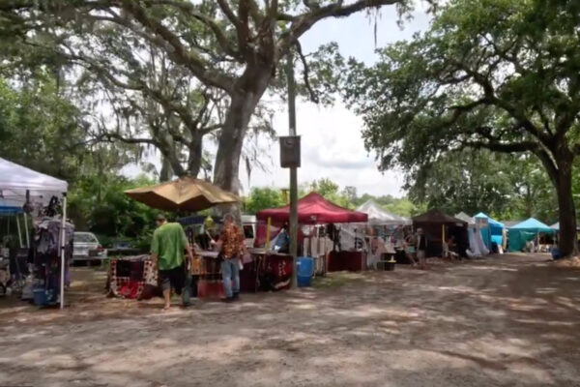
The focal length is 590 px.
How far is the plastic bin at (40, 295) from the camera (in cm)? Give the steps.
Opposite edges: (39, 287), (39, 305)
Physical size ≈ 30.5 cm
Size in pixels = 305 - 287 = 18 px
Depth = focal length × physical size / size in pixels = 590 × 30.5 / 18 = 999.7 cm
